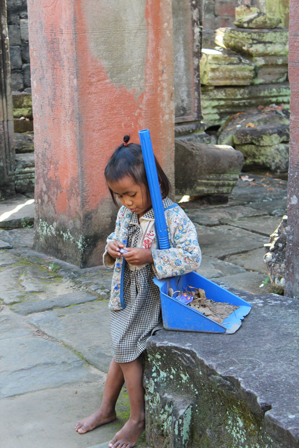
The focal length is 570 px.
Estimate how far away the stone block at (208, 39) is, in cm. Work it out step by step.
Endpoints: (209, 28), (208, 48)
Real size ≈ 35.6 cm
Size in the image = sqrt((209 - 208)^2 + (48 - 28)^2) = 20 px
Distance from the camera = focal length * real size / size in the image = 570 * 35.6 / 20 = 1014.6 cm
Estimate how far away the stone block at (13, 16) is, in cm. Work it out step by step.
Endpoints: (12, 6), (12, 25)
Real size ≈ 37.5 cm
Size in the image = 25 - 6 = 19 px
Distance from the camera = focal length * real size / size in the image = 570 * 37.5 / 19 = 1125.0 cm
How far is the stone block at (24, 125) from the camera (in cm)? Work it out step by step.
Endpoints: (13, 125), (33, 125)
Real size ≈ 30.7 cm
Size in the image = 33 - 13 = 20 px
Distance from the camera = focal length * real size / size in the image = 570 * 30.7 / 20 = 875.0 cm
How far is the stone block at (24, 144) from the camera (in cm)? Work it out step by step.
Endpoints: (24, 133), (24, 153)
Real size ≈ 26.8 cm
Size in the image = 153 - 133 = 20 px
Distance from the camera = focal length * real size / size in the image = 570 * 26.8 / 20 = 763.8 cm
